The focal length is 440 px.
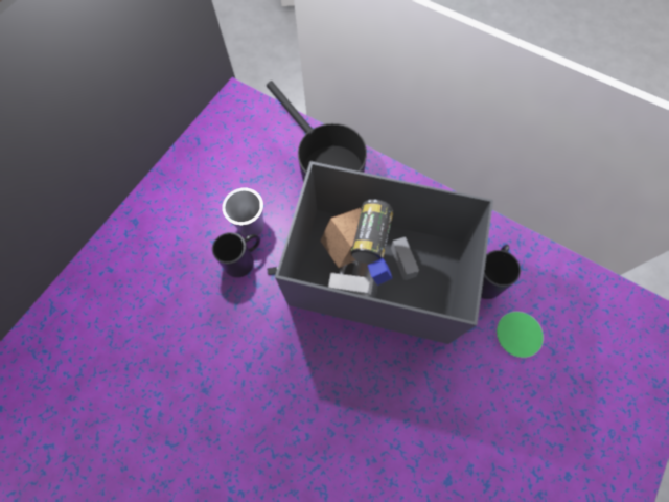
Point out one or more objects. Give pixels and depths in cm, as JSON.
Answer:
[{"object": "pot", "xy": [325, 141], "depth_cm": 116.2}, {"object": "coaster", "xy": [520, 334], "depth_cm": 99.9}, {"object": "block", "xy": [405, 258], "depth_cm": 101.7}]

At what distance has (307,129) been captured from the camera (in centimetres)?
109.4

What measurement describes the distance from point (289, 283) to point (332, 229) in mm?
162

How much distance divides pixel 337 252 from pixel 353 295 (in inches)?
6.23

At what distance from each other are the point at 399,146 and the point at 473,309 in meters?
1.045

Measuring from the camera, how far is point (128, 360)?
99.2 cm

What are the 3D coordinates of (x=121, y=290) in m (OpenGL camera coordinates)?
(-0.509, -0.094, -1.051)

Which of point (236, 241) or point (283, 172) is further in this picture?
point (283, 172)

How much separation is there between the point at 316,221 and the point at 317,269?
128mm

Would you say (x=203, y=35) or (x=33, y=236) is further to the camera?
(x=203, y=35)

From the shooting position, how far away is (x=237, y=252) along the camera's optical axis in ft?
3.535

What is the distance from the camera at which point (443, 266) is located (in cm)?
106.0

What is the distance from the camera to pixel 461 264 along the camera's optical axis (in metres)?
1.032

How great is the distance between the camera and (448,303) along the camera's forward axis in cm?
102.7

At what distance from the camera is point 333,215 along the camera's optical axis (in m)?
1.111

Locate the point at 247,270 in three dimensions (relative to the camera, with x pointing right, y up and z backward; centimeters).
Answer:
(-20.7, -4.6, -104.2)

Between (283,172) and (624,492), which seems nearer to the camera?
(624,492)

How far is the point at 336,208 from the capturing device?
1.082m
